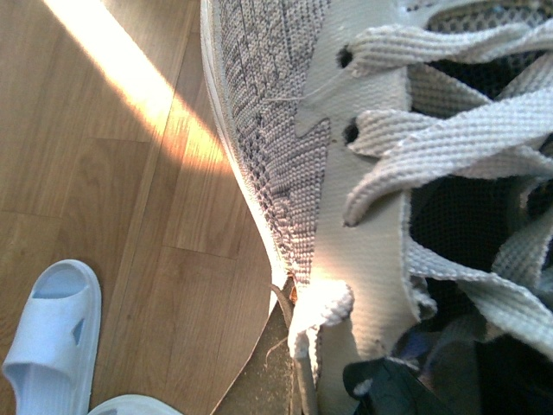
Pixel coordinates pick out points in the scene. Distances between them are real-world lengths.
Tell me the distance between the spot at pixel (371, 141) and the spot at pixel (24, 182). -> 21.3 inches.
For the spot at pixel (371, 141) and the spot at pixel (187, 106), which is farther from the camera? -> The spot at pixel (187, 106).
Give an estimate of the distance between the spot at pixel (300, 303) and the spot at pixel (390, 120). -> 1.5 inches.
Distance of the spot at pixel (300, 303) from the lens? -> 2.7 inches.
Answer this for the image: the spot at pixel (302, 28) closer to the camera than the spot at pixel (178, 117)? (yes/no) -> Yes.
